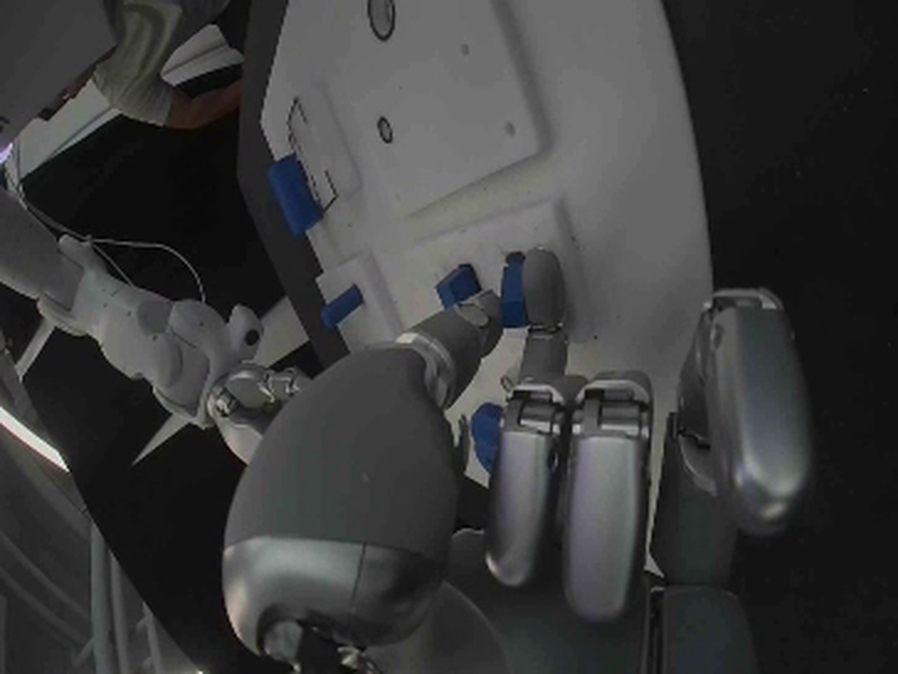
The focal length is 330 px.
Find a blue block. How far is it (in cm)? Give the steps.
Pixel: (289, 186)
Edge pixels: (279, 160), (308, 226)
Span in the image = sqrt((308 - 279)^2 + (226 - 160)^2) = 72 px
Real span: about 5.8 cm
Depth = focal length * real span / span in the image = 330 * 5.8 / 72 = 26.6 cm
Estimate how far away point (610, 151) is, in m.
0.098
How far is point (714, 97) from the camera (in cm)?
7.3
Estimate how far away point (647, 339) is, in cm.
12.0
